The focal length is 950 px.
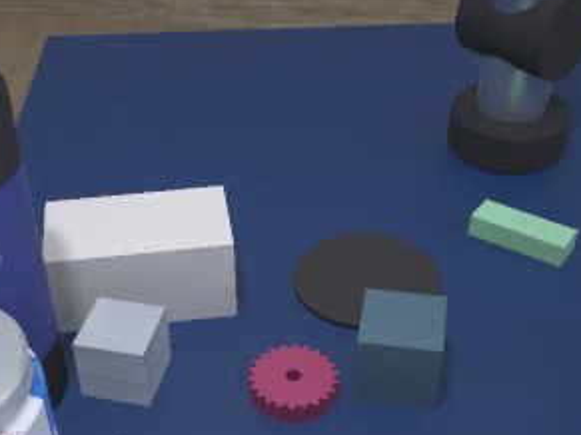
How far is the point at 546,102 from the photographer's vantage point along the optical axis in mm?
704

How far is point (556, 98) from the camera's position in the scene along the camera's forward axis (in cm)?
72.9

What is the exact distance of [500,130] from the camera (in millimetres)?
693

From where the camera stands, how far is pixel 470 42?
691 millimetres

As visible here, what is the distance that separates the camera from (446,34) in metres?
0.899

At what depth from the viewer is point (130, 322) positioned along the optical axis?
0.518 m

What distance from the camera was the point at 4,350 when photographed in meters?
0.358

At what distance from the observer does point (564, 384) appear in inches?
21.20
